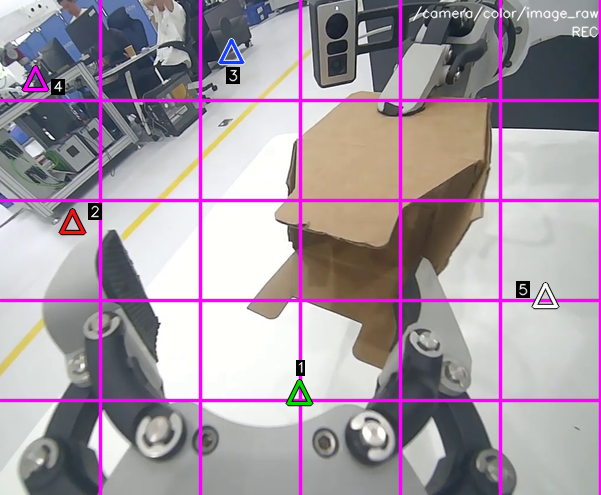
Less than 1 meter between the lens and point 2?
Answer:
No.
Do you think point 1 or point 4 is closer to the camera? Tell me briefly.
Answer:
Depth-wise, of point 1 and point 4, the nearer is point 1.
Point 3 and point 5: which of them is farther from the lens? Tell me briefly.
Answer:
Of point 3 and point 5, the one sitting further away is point 3.
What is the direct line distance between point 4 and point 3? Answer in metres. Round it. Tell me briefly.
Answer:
The estimated distance from point 3 to point 4 is 2.4 meters.
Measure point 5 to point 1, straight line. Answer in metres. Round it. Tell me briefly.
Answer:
As the crow flies, point 5 to point 1 is 0.3 meters.
